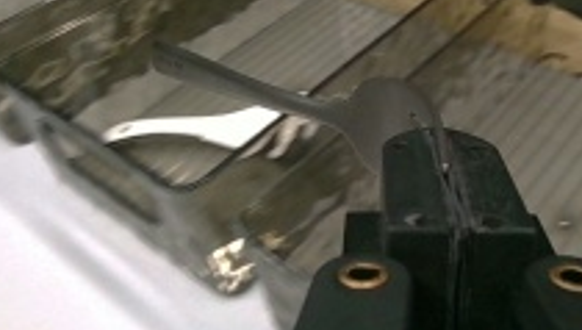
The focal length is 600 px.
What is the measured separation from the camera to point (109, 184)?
12.40 inches

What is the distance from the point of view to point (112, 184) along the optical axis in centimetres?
31.5

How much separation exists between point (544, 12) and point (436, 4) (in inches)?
3.39

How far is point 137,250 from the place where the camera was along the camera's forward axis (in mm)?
317

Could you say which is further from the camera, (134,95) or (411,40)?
(134,95)

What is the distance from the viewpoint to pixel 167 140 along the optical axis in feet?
1.22

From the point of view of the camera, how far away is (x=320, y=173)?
0.24 m

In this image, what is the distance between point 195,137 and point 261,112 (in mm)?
44

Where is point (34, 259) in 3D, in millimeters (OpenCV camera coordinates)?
(-127, 47, 326)

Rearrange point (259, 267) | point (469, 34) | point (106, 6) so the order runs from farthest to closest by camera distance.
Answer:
1. point (106, 6)
2. point (469, 34)
3. point (259, 267)

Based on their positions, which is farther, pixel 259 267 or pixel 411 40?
pixel 411 40

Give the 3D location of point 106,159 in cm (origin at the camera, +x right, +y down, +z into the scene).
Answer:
(-7.6, -0.3, 26.5)

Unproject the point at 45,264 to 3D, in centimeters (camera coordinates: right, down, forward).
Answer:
(-12.1, 4.9, 32.3)

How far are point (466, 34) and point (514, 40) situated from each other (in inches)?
2.43

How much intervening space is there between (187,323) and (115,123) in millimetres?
159

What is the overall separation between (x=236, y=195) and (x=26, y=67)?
18.6 cm

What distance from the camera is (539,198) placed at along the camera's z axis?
0.30 meters

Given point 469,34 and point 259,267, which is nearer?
point 259,267

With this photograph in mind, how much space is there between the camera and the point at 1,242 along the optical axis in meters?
0.34

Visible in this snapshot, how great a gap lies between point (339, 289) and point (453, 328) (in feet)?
0.07

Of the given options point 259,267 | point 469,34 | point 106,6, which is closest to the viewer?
point 259,267

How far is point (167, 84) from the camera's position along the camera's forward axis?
410mm

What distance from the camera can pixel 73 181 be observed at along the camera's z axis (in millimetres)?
342
